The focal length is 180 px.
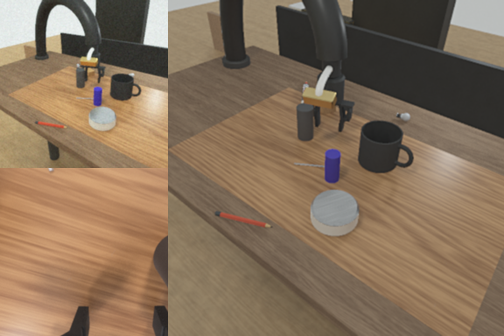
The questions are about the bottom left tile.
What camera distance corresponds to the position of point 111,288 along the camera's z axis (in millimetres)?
140

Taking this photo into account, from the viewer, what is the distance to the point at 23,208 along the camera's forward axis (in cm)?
13.0

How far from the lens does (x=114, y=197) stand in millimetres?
119

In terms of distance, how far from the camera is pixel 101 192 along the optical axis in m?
0.119

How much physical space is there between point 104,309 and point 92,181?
0.326ft

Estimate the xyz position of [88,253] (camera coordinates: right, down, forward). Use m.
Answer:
(0.004, 0.002, 0.133)

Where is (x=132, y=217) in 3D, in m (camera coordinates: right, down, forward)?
(0.034, -0.024, 0.121)

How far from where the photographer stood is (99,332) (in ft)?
0.507

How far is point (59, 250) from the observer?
0.136m

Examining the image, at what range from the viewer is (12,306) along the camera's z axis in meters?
0.157

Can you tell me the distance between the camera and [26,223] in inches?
5.22

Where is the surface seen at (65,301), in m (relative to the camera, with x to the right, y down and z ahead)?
(-0.015, 0.041, 0.149)

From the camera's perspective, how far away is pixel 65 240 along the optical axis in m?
0.133
